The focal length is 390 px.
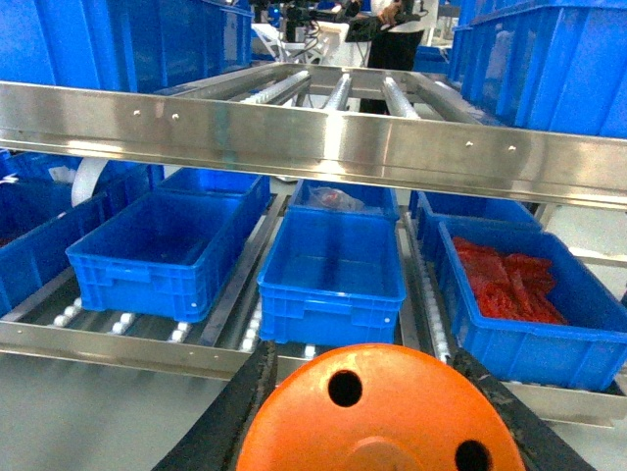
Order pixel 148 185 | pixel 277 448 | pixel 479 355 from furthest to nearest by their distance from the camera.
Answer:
pixel 148 185 > pixel 479 355 > pixel 277 448

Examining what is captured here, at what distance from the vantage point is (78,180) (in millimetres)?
1242

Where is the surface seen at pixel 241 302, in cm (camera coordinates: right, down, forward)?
(-21.2, 16.2, 107.9)

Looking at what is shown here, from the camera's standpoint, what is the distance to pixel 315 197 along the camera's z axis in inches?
58.96

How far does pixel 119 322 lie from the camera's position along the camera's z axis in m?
0.985

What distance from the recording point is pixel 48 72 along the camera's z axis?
0.564 meters

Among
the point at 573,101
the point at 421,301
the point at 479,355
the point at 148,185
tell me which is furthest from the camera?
the point at 148,185

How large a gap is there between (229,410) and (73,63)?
2.145ft

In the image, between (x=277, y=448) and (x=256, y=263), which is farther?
(x=256, y=263)

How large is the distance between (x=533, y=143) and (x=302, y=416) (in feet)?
1.916

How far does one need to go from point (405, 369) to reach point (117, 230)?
1195 millimetres

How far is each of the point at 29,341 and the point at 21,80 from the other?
0.633 m

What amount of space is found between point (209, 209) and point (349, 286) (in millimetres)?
528

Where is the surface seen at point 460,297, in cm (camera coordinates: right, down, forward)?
(34.2, 13.0, 94.0)

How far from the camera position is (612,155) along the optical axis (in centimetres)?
53.2

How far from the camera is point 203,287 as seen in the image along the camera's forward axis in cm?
96.3

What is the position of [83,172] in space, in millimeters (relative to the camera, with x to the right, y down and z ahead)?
(-743, -227, 1235)

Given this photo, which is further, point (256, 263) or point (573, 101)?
point (256, 263)

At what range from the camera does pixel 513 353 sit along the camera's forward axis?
0.845m

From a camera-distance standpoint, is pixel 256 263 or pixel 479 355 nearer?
pixel 479 355

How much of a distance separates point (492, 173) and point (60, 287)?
1.091 meters

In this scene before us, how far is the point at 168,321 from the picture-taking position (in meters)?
1.011

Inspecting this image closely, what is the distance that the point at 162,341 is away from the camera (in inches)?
34.69
